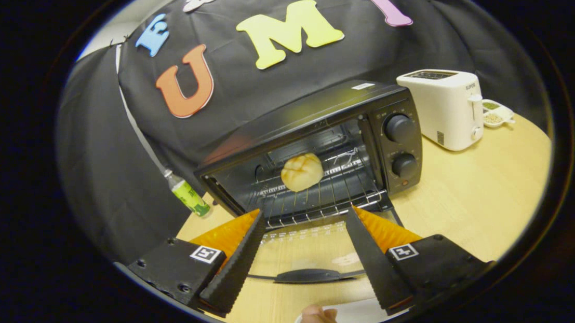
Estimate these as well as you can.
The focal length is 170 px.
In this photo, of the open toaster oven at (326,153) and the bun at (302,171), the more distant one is the open toaster oven.
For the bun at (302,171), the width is 6.9 cm.
